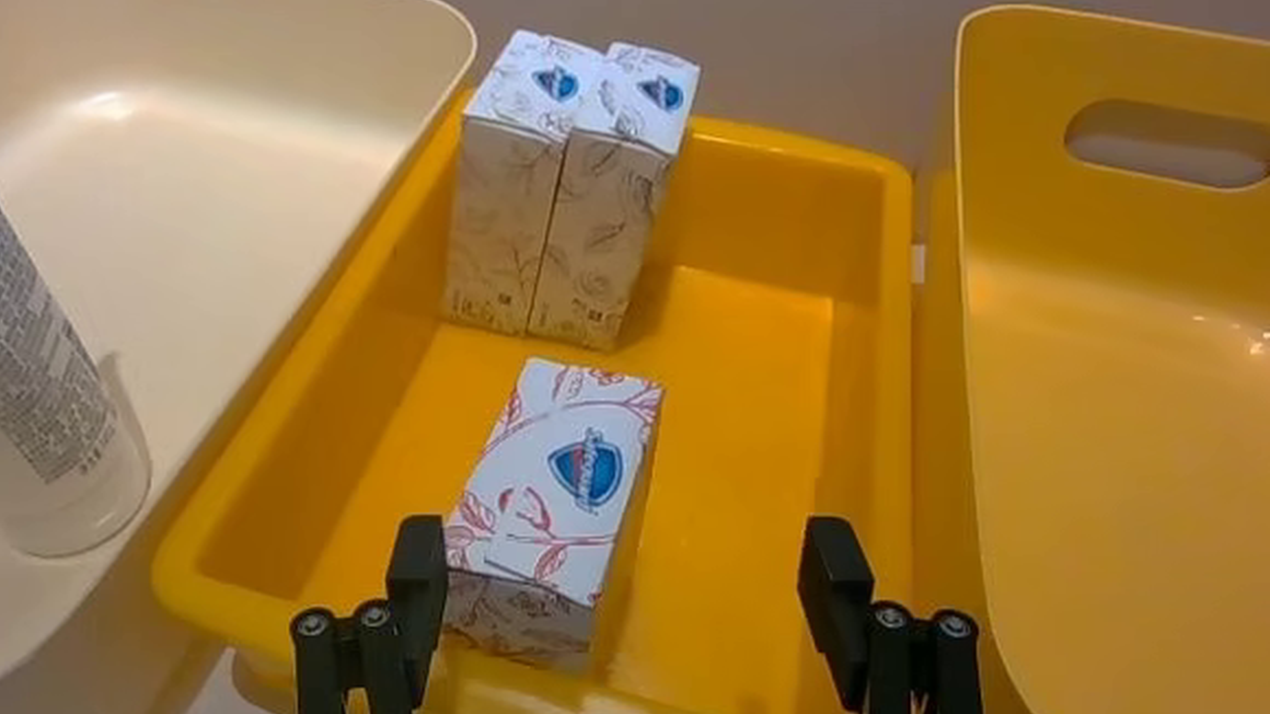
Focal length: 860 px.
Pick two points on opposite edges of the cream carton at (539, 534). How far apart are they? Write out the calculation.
Real span ~ 6.7 cm
Opposite edges: (512, 656), (576, 369)
Span in the image = sqrt((576 - 512)**2 + (656 - 369)**2) = 294 px
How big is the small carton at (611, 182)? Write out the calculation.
Real span ~ 11.2 cm
Opposite edges: (561, 338), (654, 50)
Span in the image = sqrt((654 - 561)**2 + (338 - 50)**2) = 303 px
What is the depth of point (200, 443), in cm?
21.7
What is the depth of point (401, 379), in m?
0.320
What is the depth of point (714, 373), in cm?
34.6
